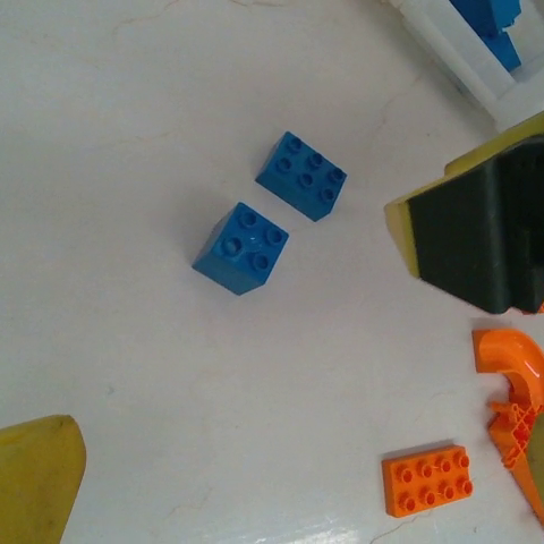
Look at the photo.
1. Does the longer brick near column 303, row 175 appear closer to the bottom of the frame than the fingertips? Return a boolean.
False.
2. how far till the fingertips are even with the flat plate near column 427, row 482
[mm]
123 millimetres along the approach axis.
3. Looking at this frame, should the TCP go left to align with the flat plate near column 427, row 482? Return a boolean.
false
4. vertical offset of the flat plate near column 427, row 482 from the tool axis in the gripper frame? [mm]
Move 166 millimetres down.
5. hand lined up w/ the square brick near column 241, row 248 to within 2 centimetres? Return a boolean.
false
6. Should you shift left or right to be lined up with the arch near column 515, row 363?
Right for the arch near column 515, row 363.
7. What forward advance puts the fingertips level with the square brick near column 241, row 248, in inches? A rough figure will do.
5 inches forward.
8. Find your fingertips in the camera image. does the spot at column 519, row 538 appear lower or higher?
The spot at column 519, row 538 is lower in the camera image.
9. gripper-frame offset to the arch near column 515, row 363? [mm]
It's 158 millimetres right, 132 millimetres down and 199 millimetres forward.
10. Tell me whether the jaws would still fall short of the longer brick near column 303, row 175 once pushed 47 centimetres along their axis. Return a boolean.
false
